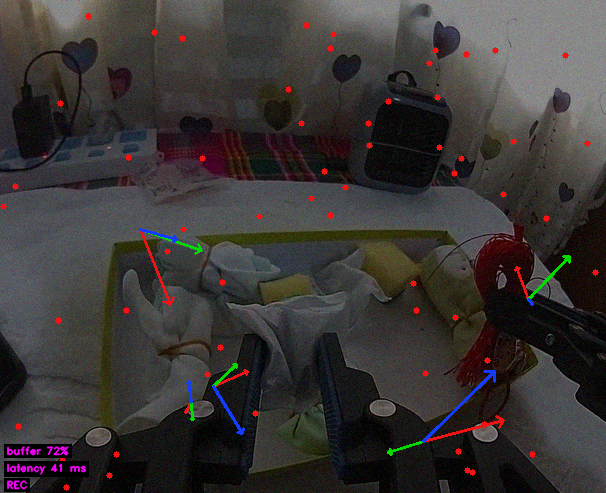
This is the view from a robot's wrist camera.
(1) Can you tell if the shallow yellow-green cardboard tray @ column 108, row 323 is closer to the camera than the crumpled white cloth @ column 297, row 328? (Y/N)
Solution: N
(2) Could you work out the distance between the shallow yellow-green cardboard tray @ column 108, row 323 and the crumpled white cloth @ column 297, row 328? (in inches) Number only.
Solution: 4.3
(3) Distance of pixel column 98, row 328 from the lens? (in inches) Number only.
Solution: 7.2
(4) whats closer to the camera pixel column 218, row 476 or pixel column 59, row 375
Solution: pixel column 218, row 476
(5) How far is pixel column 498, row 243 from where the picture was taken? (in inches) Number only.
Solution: 5.6
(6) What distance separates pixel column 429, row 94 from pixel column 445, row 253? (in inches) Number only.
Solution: 8.5
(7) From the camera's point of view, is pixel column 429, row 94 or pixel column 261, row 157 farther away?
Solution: pixel column 261, row 157
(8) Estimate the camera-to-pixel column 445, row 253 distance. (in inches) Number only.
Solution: 9.5
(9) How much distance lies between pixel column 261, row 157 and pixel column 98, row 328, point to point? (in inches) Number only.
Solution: 11.8
